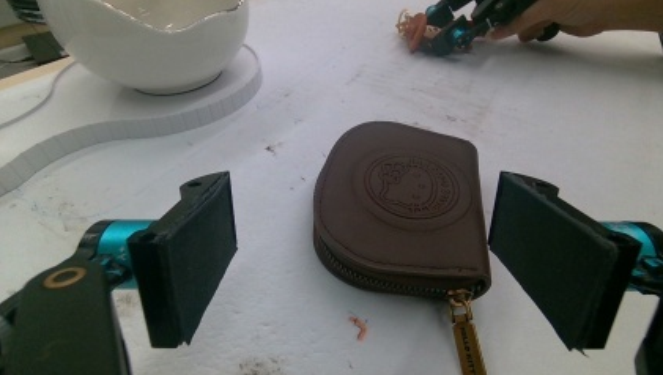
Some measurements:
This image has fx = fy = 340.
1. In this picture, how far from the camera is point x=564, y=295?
0.077 m, roughly.
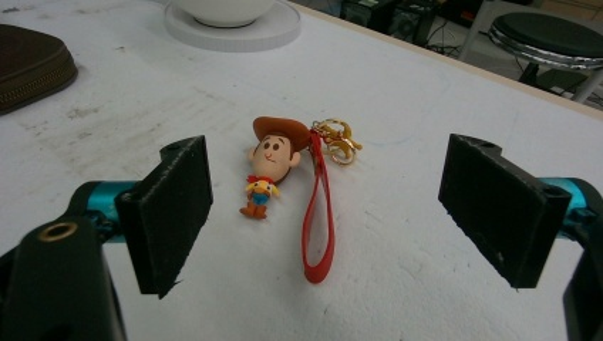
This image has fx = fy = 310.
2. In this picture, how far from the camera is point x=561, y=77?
1.799 m, roughly.
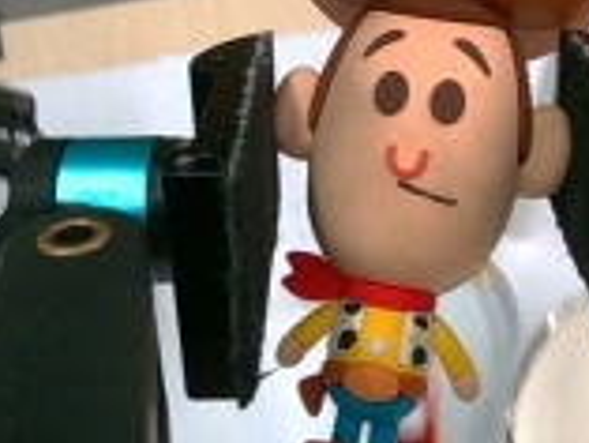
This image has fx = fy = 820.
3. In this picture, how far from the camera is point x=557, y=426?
0.302 m, roughly.
